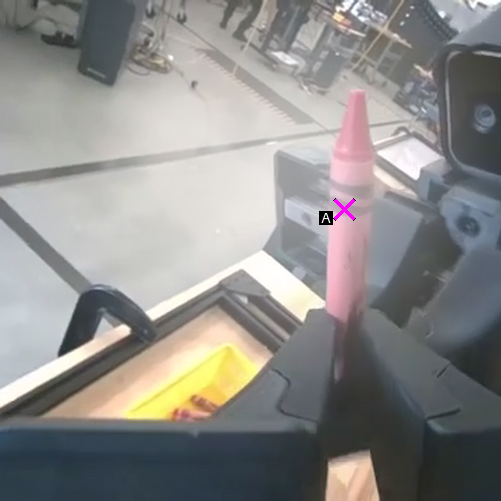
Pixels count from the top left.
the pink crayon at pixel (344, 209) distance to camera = 9 centimeters
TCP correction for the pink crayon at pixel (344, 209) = left 0 centimeters; up 3 centimeters
